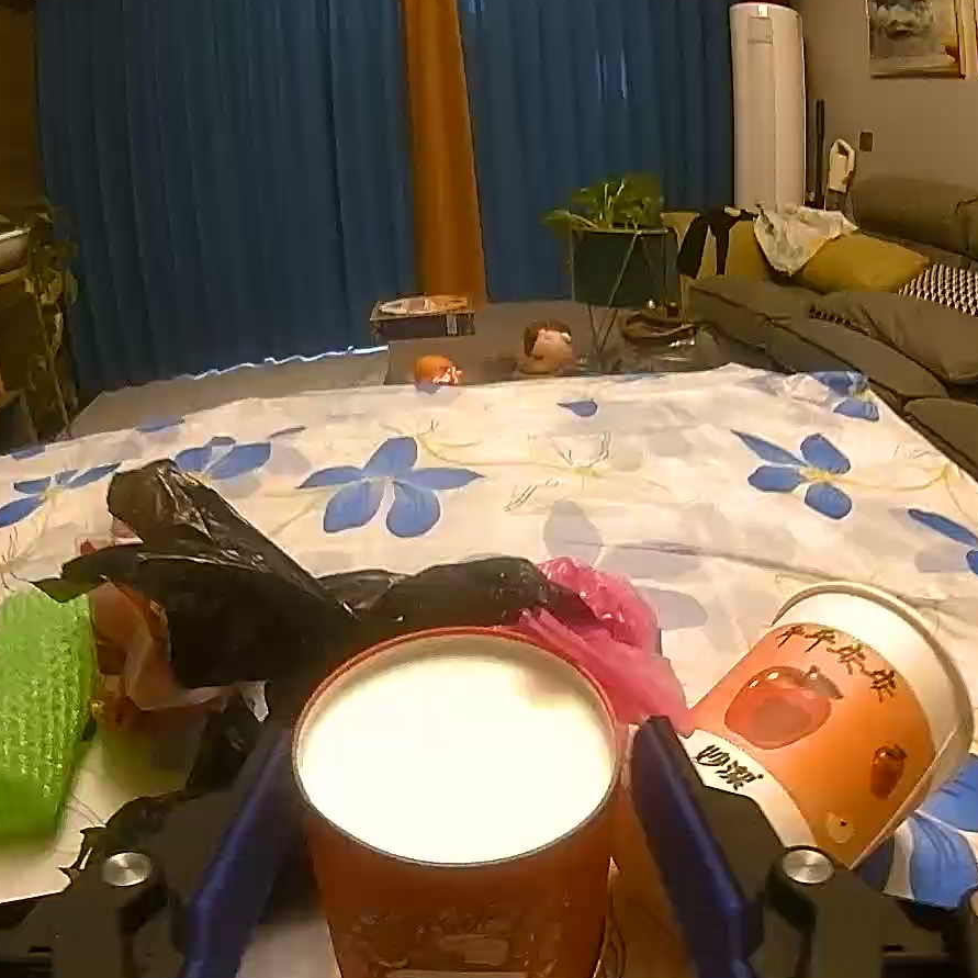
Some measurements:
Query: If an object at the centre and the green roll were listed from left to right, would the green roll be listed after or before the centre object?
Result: Before
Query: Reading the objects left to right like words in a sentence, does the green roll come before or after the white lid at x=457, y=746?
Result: Before
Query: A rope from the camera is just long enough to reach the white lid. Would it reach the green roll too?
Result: No
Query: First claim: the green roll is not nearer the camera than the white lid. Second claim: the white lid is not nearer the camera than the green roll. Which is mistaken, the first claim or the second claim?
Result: The second claim
